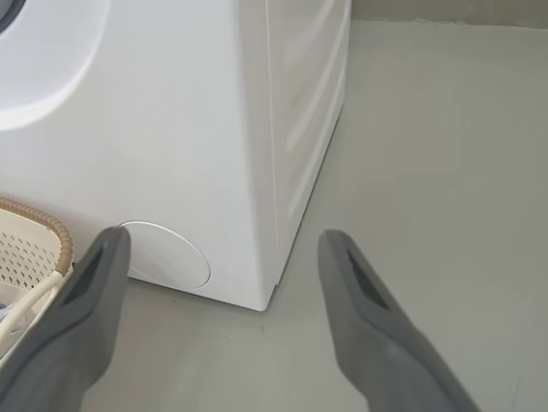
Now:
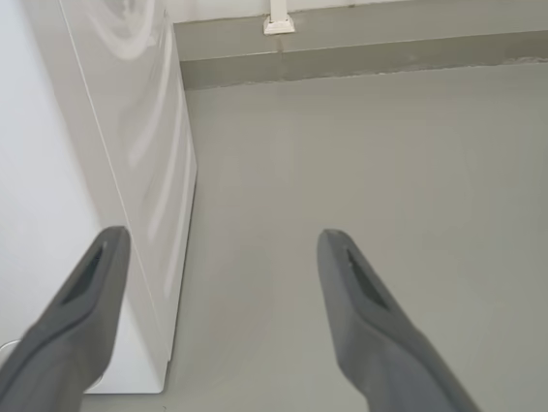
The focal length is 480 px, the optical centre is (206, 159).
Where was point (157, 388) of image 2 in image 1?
[260, 307]
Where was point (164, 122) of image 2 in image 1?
[325, 33]
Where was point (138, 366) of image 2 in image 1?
[248, 281]
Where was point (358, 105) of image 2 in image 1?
out of view
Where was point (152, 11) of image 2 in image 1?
out of view
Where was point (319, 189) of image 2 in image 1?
[482, 149]
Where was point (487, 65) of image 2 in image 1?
out of view
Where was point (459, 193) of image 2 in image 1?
out of view
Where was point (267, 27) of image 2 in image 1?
out of view
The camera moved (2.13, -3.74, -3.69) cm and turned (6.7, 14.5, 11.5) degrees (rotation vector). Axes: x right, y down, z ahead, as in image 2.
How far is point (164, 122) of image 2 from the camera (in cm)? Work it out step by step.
Match in image 1: (325, 33)
Lens distortion: small
Without the rotation = (325, 33) rotated by (-6.7, -14.5, -11.5) degrees = (180, 85)
Shift in y = 85 - 122 = -37 px
Pixels from centre = 85 - 159 = -74 px
Depth = (focal length * move down - pixels from centre * move ahead) / shift = (480 * (-3.74) - (-74) * (-3.69)) / (-37) = (-1795.2 - 273.06) / (-37) = -2068.26 / (-37) = 55.9 cm
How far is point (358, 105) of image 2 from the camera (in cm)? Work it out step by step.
Match in image 1: out of view, so can't triangulate
Depth: about 90.5 cm
